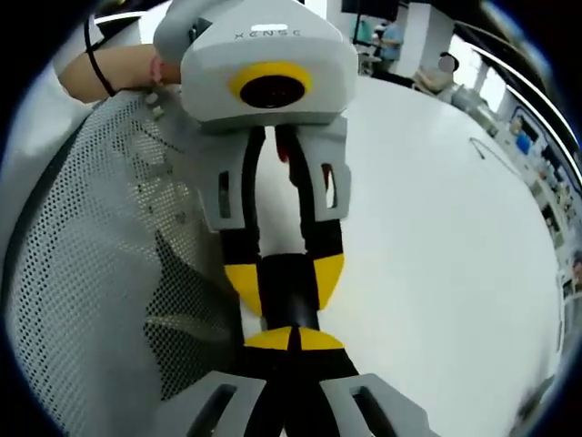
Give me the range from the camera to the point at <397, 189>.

8.3 inches

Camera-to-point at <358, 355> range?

4.9 inches

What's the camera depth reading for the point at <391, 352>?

4.9 inches

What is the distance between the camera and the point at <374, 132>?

10.9 inches

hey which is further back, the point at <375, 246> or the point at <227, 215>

the point at <375, 246>

